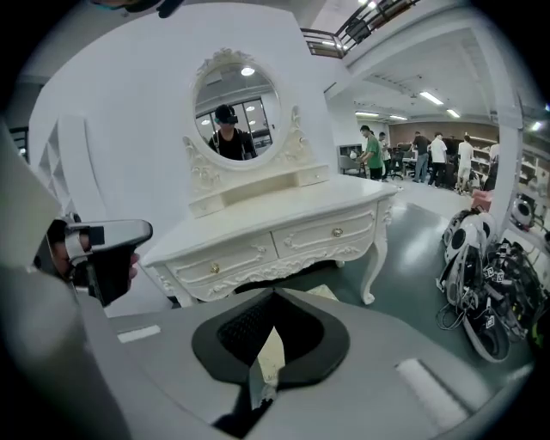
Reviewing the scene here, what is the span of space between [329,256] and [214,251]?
1.251ft

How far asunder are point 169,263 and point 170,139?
618 millimetres

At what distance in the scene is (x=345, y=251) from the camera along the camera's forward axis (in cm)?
42.3

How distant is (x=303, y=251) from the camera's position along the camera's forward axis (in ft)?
1.392

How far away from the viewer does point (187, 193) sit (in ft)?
2.055

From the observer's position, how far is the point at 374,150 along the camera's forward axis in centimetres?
208.3

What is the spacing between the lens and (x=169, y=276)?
38.3 cm

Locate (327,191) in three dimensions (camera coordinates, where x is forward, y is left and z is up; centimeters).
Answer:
(45.6, -19.5, 11.6)

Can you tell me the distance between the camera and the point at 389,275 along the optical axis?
30.84 inches

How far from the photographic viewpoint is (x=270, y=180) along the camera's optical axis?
612mm

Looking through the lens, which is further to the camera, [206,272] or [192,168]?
[192,168]

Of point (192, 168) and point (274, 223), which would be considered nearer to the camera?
point (274, 223)

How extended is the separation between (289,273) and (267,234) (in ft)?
0.597

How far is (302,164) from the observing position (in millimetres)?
649

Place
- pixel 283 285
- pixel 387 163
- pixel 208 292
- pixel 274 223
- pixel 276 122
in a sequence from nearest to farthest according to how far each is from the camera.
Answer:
1. pixel 274 223
2. pixel 208 292
3. pixel 276 122
4. pixel 283 285
5. pixel 387 163

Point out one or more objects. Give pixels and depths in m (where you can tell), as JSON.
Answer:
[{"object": "stool", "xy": [324, 292]}, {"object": "oval mirror", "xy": [236, 106]}, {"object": "table", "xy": [284, 216], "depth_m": 0.351}]

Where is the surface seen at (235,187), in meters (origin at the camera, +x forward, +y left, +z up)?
(0.563, 0.183, 0.157)

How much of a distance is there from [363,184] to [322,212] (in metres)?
0.267
